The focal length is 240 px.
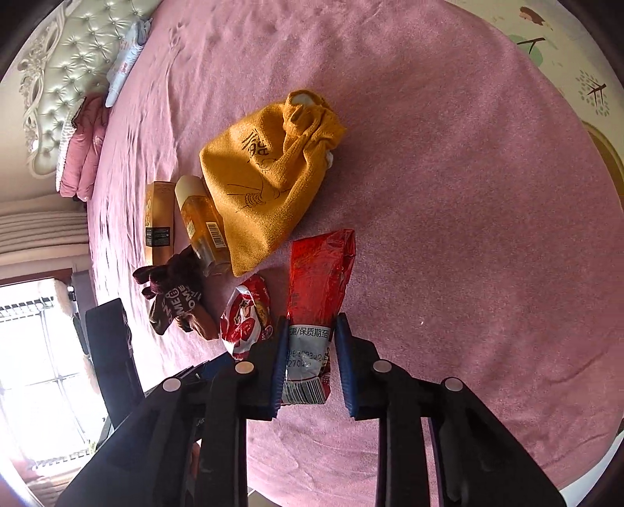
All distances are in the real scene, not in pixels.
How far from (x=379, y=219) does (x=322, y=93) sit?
11.3 centimetres

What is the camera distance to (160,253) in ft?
0.932

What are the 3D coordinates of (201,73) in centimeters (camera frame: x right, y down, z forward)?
(-16.1, -27.8, 24.4)

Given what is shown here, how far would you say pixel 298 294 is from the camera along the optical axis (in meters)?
0.120

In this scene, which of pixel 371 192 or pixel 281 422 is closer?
pixel 371 192

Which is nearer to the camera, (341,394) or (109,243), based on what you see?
(341,394)

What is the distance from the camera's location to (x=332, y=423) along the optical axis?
180mm

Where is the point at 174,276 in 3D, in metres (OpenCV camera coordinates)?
(-0.142, 0.015, 0.222)

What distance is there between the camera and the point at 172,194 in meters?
0.286

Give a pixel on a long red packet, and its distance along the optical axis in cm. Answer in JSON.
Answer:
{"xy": [318, 281], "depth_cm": 12.0}

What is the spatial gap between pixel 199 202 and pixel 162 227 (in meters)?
0.105

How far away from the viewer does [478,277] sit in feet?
0.383

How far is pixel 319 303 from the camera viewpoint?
115 mm

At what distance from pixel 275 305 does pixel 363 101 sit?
17.8 cm

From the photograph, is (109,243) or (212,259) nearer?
(212,259)

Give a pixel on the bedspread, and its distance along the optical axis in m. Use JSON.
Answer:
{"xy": [448, 194], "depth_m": 0.122}

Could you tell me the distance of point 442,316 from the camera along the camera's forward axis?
5.11 inches

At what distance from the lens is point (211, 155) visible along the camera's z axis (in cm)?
18.4

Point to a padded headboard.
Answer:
(65, 77)

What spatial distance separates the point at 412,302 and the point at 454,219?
57 millimetres
